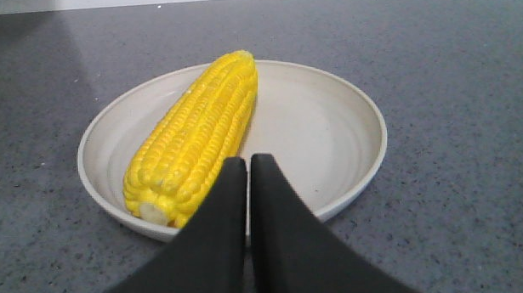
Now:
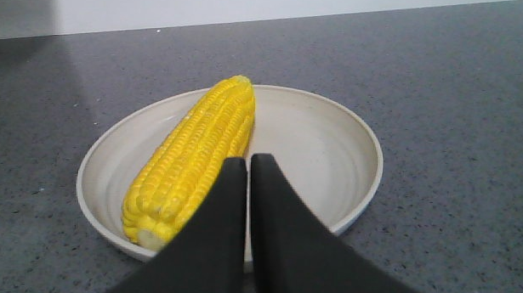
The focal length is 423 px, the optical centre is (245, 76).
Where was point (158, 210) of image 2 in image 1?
[160, 183]
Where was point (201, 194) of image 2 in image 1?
[203, 168]
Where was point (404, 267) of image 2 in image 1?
[407, 242]
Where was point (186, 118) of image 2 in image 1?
[188, 92]
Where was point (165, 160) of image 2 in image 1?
[166, 133]
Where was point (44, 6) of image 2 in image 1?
out of view
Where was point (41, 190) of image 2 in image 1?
[42, 165]
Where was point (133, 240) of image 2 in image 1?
[135, 214]
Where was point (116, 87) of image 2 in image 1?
[117, 62]
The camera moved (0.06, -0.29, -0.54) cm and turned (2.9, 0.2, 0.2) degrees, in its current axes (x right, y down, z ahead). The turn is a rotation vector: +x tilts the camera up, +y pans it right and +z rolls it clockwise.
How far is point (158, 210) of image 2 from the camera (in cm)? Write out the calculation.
In image 1: (160, 183)
Lens distortion: small
With the camera's turn undone = (160, 183) rotated by (-2.9, -0.2, -0.2) degrees = (158, 206)
Shift in y = 206 − 210 = -4 px, too small to triangulate
Depth by eye ≈ 21.2 cm
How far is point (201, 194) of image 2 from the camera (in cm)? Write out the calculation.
In image 1: (203, 168)
Lens distortion: small
With the camera's turn undone = (203, 168) rotated by (-2.9, -0.2, -0.2) degrees = (201, 191)
Shift in y = 191 − 194 = -3 px, too small to triangulate
Depth by eye ≈ 22.5 cm
